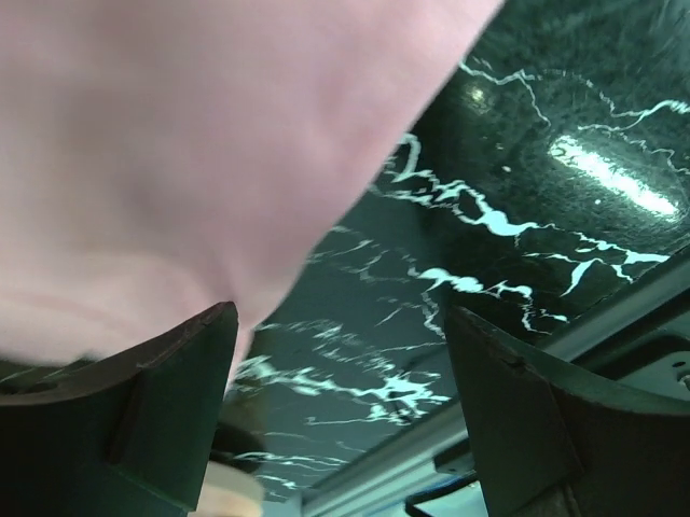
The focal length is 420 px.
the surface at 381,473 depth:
36.2 cm.
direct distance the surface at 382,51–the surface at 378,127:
2.1 cm.
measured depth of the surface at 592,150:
13.0 cm.
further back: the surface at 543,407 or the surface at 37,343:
The surface at 37,343.
